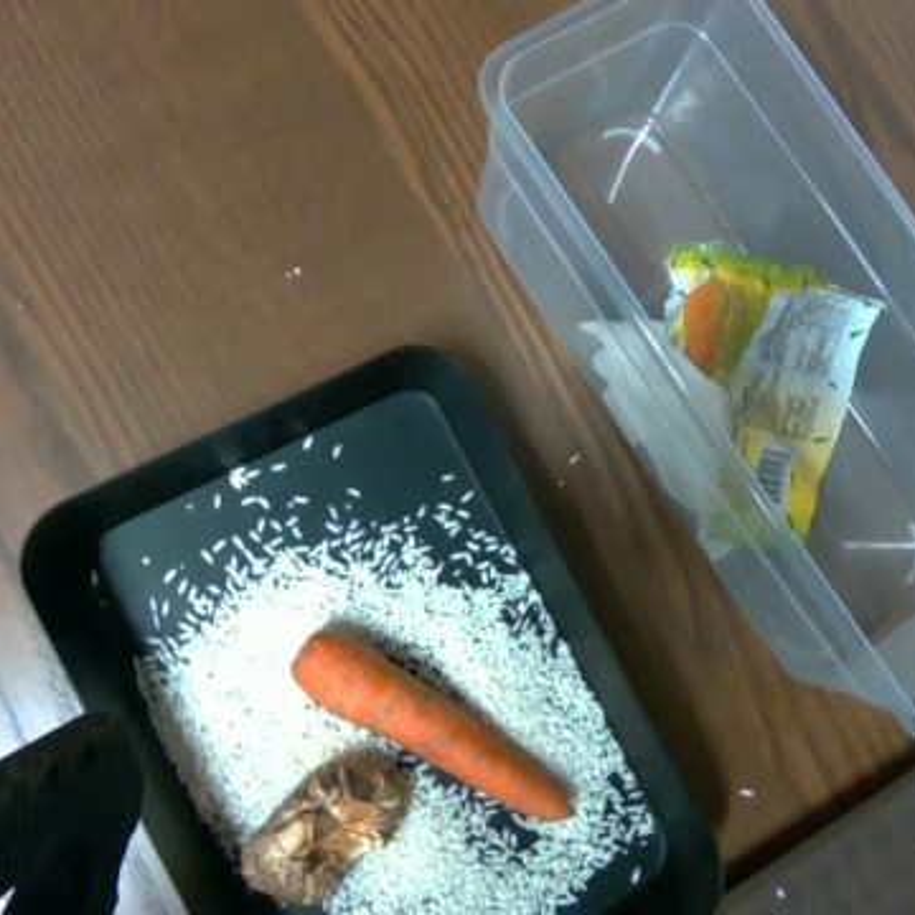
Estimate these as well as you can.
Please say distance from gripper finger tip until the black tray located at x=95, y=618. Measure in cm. ~30.2 centimeters
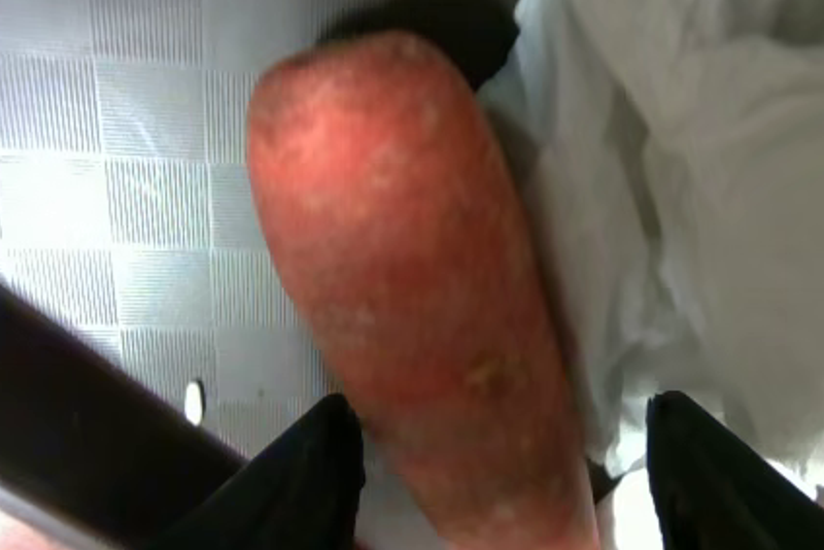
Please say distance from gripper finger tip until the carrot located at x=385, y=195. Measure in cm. ~4.7 centimeters
